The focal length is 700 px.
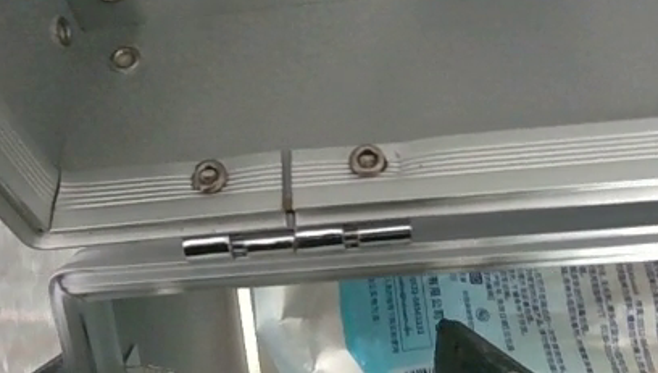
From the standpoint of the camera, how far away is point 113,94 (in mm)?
134

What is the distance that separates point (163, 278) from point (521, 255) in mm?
54

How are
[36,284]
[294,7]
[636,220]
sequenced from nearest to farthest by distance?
[636,220], [294,7], [36,284]

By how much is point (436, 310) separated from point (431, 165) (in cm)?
6.6

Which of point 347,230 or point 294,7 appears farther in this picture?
point 294,7

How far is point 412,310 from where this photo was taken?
0.551 ft

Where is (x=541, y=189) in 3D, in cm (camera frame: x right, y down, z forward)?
(3.1, 0.1, 10.6)

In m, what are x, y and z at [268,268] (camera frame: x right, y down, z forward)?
(-0.009, 0.013, 0.105)

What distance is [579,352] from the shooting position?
0.164 metres

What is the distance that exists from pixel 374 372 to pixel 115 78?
0.091 metres

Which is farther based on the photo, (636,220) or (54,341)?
(54,341)

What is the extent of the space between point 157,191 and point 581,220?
65 millimetres

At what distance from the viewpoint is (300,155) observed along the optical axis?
0.116 meters

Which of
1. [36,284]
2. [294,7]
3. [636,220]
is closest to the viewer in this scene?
[636,220]

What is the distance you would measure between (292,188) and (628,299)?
99mm

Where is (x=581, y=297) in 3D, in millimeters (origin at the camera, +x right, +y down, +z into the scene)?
(60, 27, 167)

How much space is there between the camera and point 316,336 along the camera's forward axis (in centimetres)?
17.2

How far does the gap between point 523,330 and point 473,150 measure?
70 mm

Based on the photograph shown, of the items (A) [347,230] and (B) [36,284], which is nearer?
(A) [347,230]

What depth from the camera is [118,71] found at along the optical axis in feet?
0.460

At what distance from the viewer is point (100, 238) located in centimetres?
10.5

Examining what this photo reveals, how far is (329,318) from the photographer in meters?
0.172

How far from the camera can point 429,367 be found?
167mm
